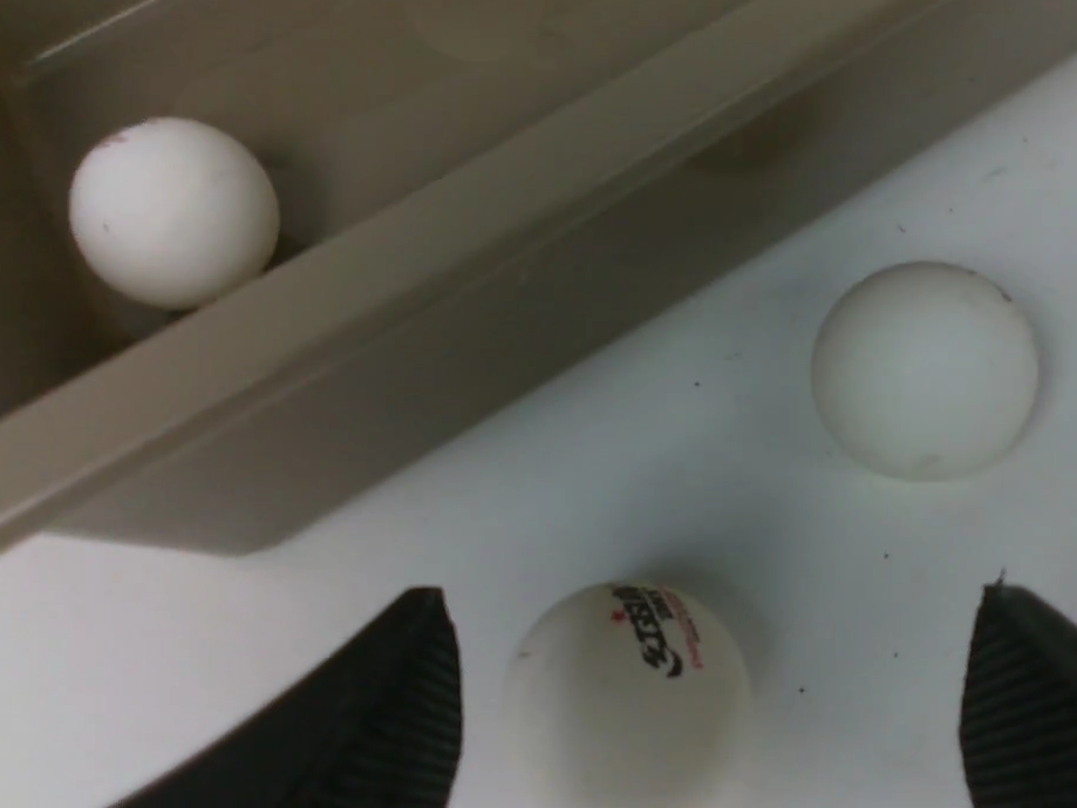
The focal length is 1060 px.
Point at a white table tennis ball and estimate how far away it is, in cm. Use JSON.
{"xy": [927, 358], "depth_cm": 17.9}
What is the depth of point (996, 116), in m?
0.245
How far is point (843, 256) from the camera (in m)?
0.232
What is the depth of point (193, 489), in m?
0.169
